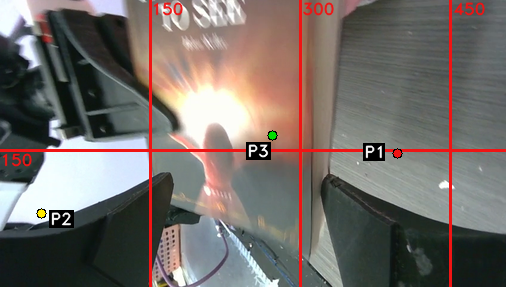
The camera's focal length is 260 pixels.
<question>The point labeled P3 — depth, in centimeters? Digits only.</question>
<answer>14.1</answer>
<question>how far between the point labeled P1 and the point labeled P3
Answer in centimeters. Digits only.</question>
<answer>16.1</answer>
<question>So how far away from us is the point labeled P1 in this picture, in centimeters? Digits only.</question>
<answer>24.0</answer>
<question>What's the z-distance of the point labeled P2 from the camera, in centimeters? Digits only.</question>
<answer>64.7</answer>
